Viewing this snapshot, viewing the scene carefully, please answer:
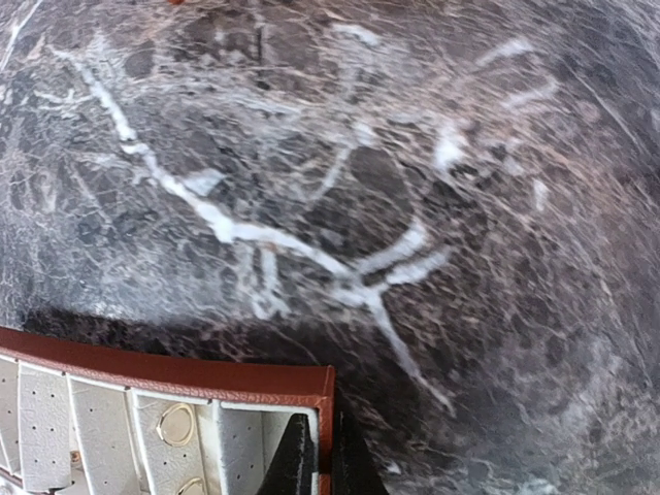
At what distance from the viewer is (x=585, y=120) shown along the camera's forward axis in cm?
8.7

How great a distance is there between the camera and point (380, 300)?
0.097 metres

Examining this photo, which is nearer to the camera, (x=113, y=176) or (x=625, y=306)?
(x=625, y=306)

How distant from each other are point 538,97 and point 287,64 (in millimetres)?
80

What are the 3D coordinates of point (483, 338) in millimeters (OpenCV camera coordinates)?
(47, 26, 93)

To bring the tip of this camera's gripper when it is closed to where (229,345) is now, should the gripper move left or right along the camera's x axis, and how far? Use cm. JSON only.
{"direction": "left", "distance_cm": 2.8}

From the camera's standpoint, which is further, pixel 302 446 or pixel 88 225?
pixel 88 225

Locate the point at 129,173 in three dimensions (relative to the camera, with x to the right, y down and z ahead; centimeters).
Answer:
(-6.7, -2.6, 10.9)

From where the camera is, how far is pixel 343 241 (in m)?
0.099

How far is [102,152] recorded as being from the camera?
0.366 feet

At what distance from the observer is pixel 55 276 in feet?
0.379

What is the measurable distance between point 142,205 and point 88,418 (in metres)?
0.075

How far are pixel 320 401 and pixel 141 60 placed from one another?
0.130 metres

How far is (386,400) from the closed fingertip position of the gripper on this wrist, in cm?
2.1

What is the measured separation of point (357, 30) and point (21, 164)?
0.155m

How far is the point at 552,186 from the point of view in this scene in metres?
0.089

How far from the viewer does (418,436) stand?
95 mm

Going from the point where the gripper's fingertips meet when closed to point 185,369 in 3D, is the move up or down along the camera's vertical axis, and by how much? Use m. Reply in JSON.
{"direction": "up", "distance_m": 0.018}

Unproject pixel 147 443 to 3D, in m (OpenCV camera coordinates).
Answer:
(-0.054, 0.061, 0.089)

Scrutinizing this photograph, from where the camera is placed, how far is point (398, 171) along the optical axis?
0.096 m

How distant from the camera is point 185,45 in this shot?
107mm

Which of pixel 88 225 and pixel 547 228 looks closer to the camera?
pixel 547 228

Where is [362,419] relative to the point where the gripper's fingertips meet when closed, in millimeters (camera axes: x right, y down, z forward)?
(12, 0, 4)

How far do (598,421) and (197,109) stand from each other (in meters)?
0.173

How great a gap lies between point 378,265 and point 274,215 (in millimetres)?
33
